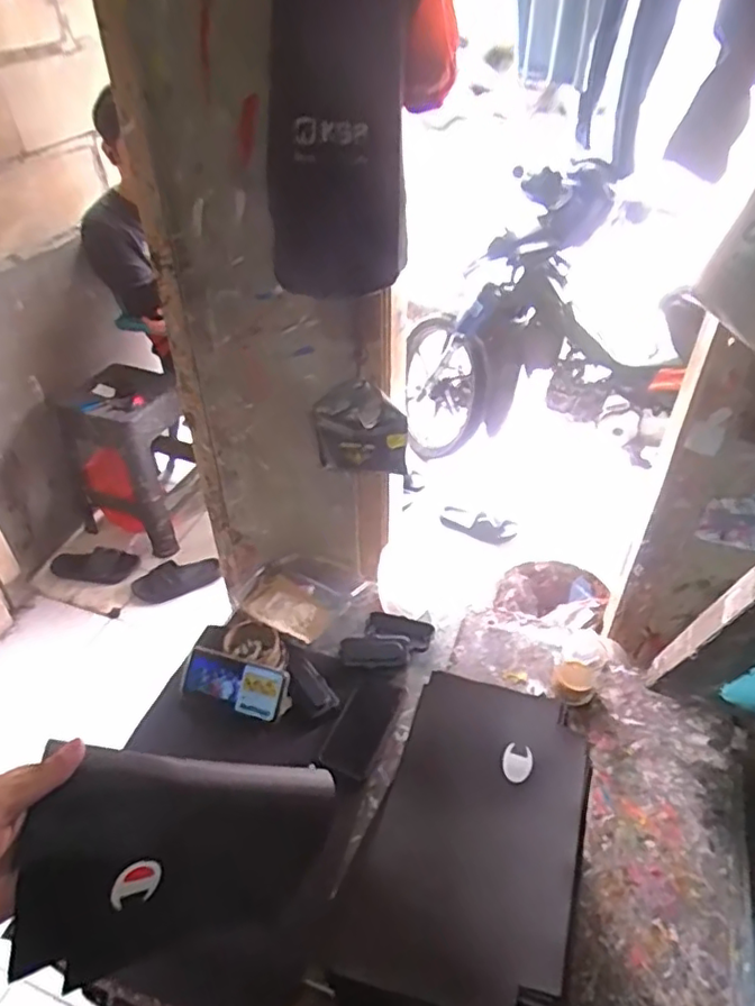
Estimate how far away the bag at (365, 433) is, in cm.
99.8
